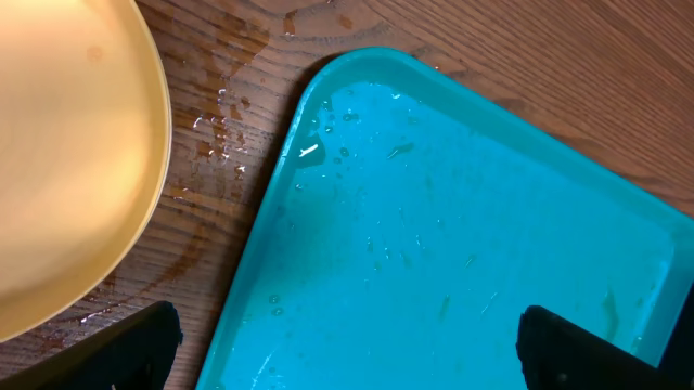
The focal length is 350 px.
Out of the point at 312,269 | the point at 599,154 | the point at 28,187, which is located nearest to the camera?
the point at 28,187

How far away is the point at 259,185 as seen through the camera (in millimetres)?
188

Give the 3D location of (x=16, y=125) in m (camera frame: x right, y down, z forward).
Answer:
(-0.134, -0.029, 0.141)

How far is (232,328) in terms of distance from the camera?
192 millimetres

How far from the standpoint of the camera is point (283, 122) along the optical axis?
18.6 cm

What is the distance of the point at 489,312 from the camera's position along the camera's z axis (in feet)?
0.86

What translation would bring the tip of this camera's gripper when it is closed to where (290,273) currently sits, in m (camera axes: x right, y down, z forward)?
(-0.032, 0.010, 0.104)

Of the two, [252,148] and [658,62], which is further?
[658,62]

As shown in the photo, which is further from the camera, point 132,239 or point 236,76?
point 236,76

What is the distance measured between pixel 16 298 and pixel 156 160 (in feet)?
0.27

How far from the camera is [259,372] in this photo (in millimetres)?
203

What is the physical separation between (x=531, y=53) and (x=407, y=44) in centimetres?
9.9

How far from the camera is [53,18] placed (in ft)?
0.45

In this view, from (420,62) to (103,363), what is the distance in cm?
19.2

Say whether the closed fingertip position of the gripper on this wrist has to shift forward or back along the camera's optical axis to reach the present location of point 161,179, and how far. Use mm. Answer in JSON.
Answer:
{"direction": "forward", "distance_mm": 55}

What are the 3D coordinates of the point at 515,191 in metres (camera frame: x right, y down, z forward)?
(0.121, -0.003, 0.254)

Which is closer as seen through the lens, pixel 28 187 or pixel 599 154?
pixel 28 187

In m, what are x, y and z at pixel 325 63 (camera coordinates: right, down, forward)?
(-0.012, -0.071, 0.189)

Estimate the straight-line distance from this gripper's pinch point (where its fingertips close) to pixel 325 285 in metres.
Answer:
0.12

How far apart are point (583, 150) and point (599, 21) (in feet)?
0.31

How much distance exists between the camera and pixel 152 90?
14.8 centimetres

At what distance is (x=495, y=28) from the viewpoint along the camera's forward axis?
226mm

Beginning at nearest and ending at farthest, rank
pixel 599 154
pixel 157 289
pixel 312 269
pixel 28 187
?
pixel 28 187
pixel 157 289
pixel 312 269
pixel 599 154

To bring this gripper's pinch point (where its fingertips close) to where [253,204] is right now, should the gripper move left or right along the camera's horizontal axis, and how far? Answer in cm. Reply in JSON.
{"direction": "left", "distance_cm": 5.0}

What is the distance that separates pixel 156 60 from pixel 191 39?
0.03m

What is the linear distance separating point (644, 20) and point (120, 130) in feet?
1.22

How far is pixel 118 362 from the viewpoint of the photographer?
7.1 centimetres
